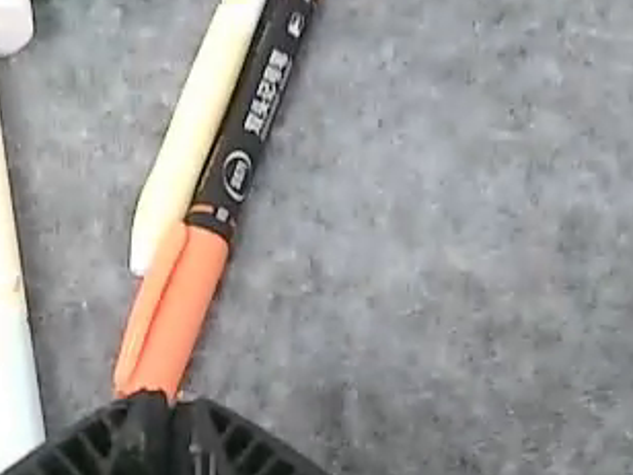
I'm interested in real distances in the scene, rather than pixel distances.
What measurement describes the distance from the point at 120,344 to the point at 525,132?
106 mm

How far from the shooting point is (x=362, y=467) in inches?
7.30

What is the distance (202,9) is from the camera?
9.04 inches

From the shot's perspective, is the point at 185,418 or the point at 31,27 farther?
the point at 31,27

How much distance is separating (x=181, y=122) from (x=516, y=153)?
7.7 centimetres

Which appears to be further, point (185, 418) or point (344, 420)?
point (344, 420)

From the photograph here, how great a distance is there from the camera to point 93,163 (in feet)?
0.681

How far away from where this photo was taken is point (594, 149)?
224mm

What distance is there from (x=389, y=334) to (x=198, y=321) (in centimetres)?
4.1

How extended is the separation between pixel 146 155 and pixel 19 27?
1.66 inches

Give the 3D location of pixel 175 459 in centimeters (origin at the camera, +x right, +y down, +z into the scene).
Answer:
(-1.9, 2.9, 12.2)

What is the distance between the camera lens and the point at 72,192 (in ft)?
0.668

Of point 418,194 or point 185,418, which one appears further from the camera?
point 418,194

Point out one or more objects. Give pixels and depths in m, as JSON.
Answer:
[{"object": "orange marker", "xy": [247, 144], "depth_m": 0.205}]

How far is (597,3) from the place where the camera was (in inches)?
9.57

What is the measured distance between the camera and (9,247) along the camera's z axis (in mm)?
188

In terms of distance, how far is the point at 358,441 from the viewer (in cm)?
18.7

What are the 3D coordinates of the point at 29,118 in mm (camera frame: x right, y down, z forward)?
(-66, -28, 211)
